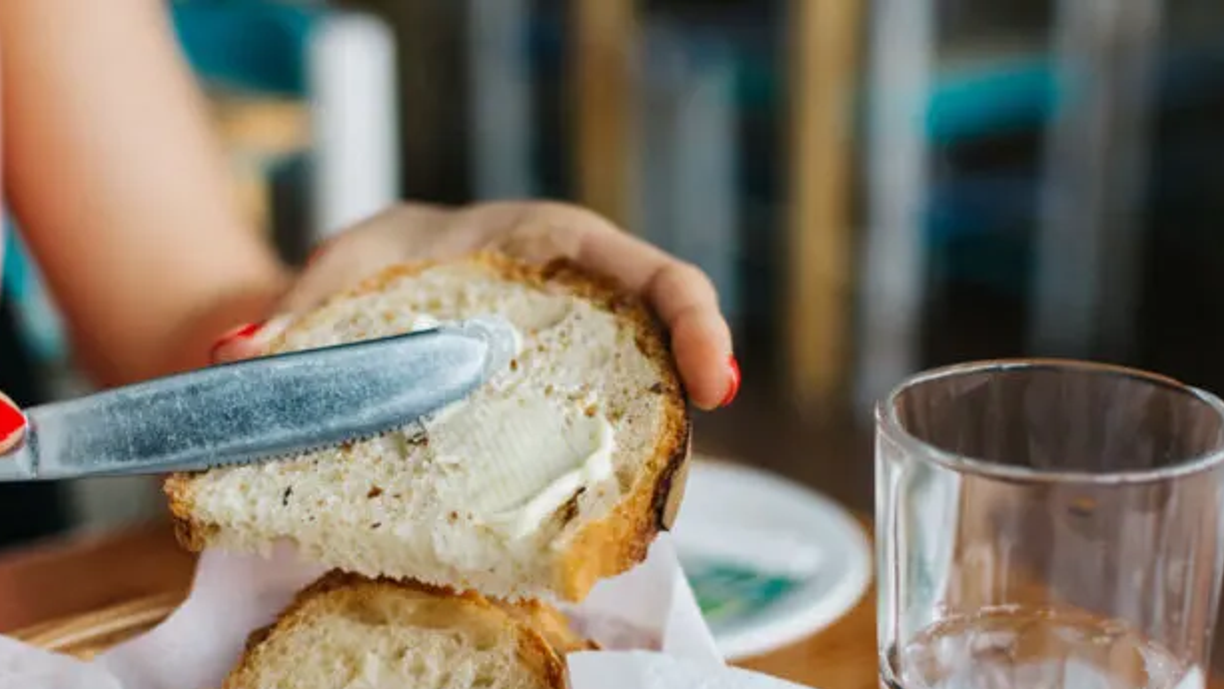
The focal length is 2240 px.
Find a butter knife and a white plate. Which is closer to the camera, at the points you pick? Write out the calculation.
Butter knife: at (228, 414), depth ≈ 47.8 cm
White plate: at (767, 558), depth ≈ 61.4 cm
Comparison: 47.8 < 61.4
Closer: butter knife
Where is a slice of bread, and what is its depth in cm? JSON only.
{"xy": [478, 446], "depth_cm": 48.6}
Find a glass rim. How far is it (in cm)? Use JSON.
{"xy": [1031, 474], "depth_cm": 42.2}
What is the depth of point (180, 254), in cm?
69.2
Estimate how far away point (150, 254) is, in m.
0.69
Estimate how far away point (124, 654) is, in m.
0.51
